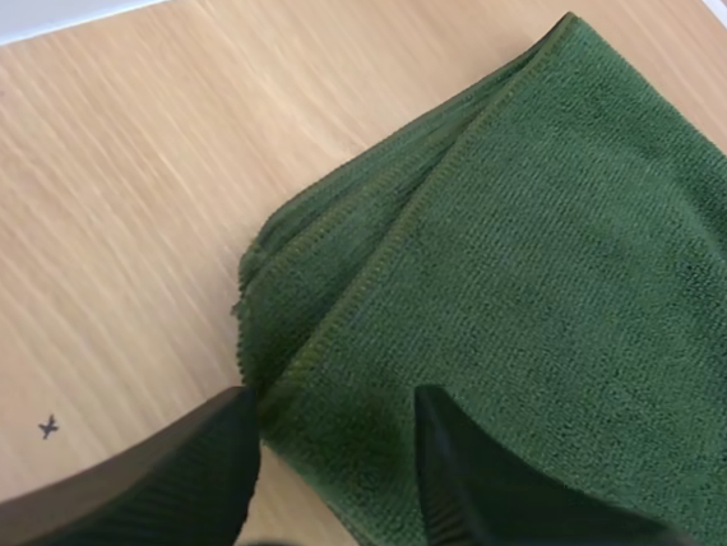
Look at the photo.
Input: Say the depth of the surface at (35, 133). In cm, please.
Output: Roughly 15.7 centimeters.
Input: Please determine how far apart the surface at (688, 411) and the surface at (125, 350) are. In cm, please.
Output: Roughly 17.3 centimeters in a straight line.
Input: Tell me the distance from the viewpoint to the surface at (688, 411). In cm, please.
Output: 15.2 centimeters, roughly.
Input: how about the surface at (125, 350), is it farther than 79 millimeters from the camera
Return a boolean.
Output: true
